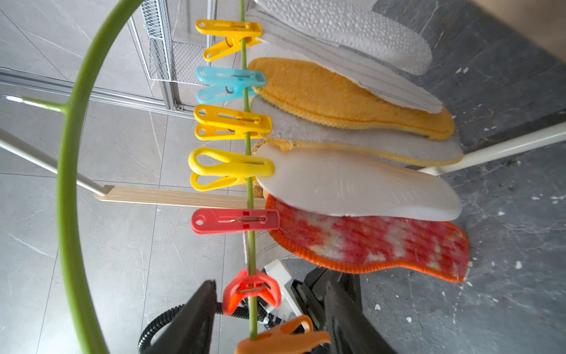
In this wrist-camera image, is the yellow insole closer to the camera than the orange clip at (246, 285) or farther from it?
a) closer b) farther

b

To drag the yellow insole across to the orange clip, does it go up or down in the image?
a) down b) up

a

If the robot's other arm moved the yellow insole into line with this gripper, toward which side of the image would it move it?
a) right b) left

b

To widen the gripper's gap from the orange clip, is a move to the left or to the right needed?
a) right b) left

a

